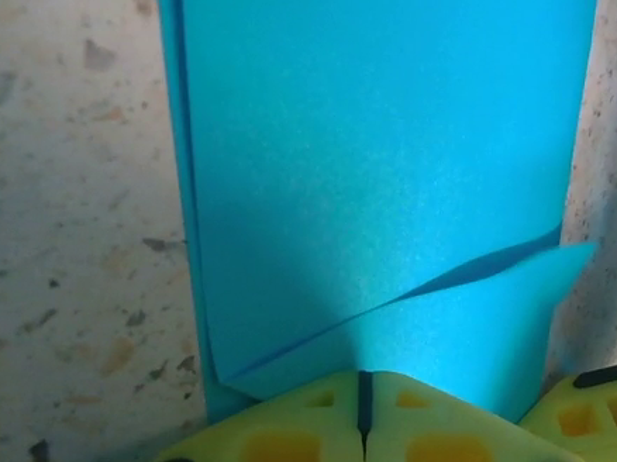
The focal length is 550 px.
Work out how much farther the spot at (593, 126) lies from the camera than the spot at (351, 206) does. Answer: 46 millimeters
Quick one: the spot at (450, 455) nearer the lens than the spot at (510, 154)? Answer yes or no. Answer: yes
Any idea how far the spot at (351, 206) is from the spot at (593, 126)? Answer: 82 millimeters
